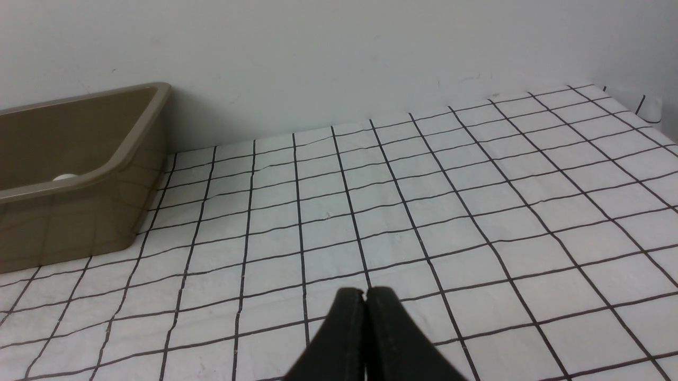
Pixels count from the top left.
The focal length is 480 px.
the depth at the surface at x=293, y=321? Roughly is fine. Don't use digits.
Three hundred thirty-one millimetres.

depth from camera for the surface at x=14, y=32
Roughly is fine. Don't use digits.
Five hundred eight millimetres.

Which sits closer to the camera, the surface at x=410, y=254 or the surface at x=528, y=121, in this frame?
The surface at x=410, y=254.

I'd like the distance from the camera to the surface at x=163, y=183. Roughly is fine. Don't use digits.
Five hundred thirty-five millimetres.

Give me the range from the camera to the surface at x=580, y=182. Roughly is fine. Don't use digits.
Four hundred thirteen millimetres.

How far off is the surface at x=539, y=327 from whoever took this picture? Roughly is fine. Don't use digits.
Two hundred ninety-four millimetres.

